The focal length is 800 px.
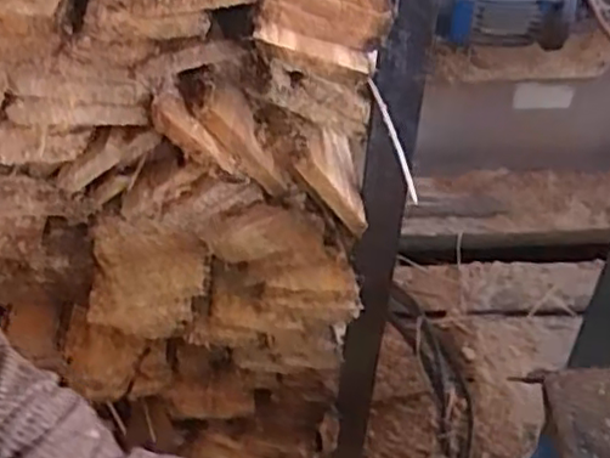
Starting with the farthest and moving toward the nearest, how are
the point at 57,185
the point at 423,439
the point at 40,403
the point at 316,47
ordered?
the point at 423,439, the point at 57,185, the point at 316,47, the point at 40,403

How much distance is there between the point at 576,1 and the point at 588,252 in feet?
2.062

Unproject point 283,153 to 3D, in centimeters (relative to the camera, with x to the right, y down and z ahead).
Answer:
(-1.6, -5.8, 60.6)

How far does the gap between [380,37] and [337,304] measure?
275 millimetres

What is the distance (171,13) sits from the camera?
479 mm

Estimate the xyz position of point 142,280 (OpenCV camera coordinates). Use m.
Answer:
(-0.138, 0.043, 0.674)

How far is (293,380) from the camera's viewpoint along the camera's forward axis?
85.2 centimetres

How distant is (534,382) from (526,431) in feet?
0.375

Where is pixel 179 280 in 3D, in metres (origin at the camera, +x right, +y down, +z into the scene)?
(-0.106, 0.043, 0.669)

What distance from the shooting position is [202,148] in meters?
0.558

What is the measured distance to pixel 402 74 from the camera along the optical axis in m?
0.569

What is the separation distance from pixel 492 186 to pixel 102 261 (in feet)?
4.079

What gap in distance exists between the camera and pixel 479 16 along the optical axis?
1.267m

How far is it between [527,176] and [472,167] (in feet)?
0.398

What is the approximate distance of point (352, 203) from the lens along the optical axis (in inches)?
24.30

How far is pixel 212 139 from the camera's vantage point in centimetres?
56.7

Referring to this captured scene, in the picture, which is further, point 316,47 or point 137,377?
point 137,377

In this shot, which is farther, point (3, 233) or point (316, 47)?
point (3, 233)

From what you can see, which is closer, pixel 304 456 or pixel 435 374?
pixel 304 456

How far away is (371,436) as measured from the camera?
146.6 cm

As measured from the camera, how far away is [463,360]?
1545mm

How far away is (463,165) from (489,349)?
41.2 centimetres

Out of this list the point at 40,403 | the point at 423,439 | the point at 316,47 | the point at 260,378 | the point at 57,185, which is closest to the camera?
the point at 40,403
